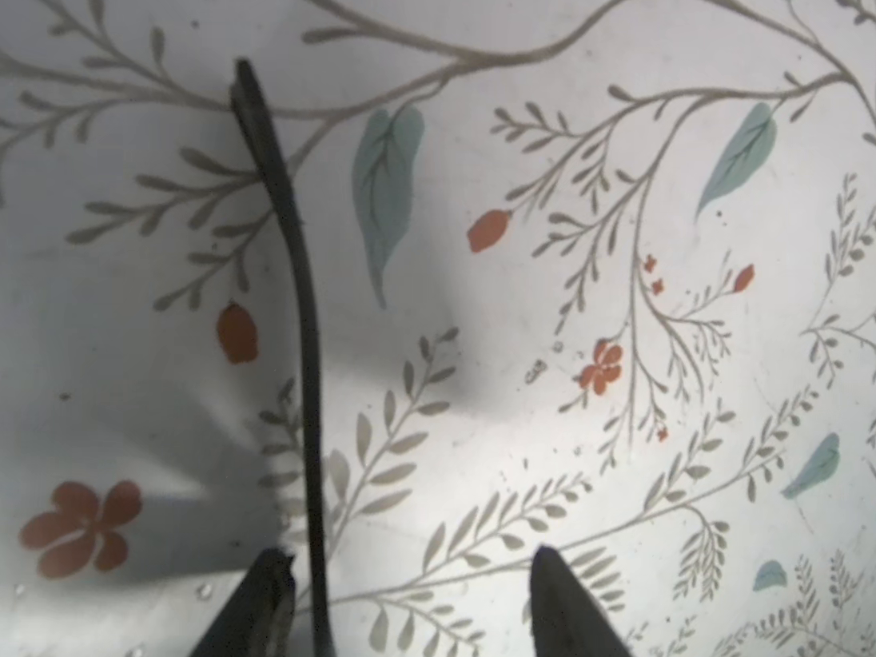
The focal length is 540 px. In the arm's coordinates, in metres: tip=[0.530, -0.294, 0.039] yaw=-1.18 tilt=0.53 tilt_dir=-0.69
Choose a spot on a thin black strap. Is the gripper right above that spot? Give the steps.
Thin black strap: pixel (252, 113)
Going straight down, the gripper lands at: (368, 521)
Offset right in the image ≈ -0.018 m
Offset up in the image ≈ 0.074 m
Image right, in the arm's axes = (cos(yaw), sin(yaw)) = (cos(-1.18), sin(-1.18)) = (0.381, -0.925)
Image up, in the arm's axes = (-sin(yaw), cos(yaw)) = (0.925, 0.381)
Move = offset right × image right + offset up × image up = -0.018 × (0.381, -0.925) + 0.074 × (0.925, 0.381) = (0.062, 0.045) m
New position = tip + move = (0.530, -0.294) + (0.062, 0.045) = (0.592, -0.249) m
Length of the move = √(0.062² + 0.045²) = 0.077 m
Lined up (within 0.02 m)? 0.077 ≥ 0.02, so no
